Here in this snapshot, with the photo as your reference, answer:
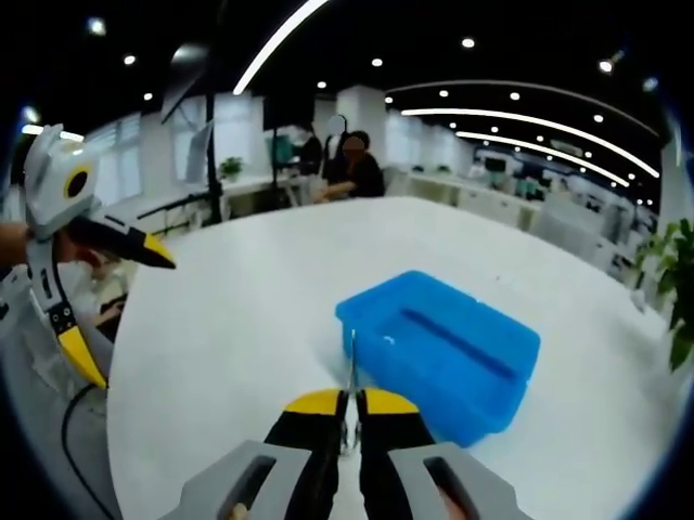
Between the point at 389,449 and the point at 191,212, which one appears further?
the point at 191,212

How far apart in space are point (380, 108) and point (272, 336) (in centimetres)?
409.8

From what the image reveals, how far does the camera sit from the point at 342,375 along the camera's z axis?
20.1 centimetres

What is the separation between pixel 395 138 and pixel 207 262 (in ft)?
15.29

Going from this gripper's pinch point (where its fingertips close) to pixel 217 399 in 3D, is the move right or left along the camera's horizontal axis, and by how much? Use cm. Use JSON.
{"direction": "left", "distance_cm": 12.6}

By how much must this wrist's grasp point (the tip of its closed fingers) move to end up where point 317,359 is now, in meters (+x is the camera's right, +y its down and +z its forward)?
(-0.037, 0.022, 0.092)

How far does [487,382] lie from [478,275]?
0.24 metres

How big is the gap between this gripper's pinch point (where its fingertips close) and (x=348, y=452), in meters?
0.07

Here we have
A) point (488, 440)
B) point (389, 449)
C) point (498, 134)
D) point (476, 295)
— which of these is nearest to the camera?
point (389, 449)

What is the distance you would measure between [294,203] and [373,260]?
195.9cm

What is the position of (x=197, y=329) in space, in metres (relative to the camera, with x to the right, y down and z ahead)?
(-0.192, 0.068, 0.238)

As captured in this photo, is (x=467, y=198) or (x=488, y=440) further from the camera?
(x=467, y=198)

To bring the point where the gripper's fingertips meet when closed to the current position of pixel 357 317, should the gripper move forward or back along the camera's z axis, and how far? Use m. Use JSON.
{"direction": "forward", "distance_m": 0.095}

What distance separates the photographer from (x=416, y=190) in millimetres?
2859

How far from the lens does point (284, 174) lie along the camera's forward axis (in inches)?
79.92

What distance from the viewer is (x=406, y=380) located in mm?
158

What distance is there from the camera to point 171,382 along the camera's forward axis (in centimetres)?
16.4

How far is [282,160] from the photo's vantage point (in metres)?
1.63

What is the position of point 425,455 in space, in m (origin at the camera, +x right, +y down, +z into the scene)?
(0.022, 0.053, 0.050)

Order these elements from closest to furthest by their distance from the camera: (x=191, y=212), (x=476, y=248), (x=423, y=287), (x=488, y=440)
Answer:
(x=488, y=440) → (x=423, y=287) → (x=476, y=248) → (x=191, y=212)

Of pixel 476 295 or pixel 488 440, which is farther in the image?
pixel 476 295

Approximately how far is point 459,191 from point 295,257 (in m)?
2.33

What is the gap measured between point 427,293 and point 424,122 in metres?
5.24

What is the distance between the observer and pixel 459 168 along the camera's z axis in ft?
14.61

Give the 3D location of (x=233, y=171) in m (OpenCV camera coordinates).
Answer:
(-1.519, -1.358, 2.489)

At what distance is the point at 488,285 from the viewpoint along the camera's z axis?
1.135 feet

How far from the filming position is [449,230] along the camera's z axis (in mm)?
606
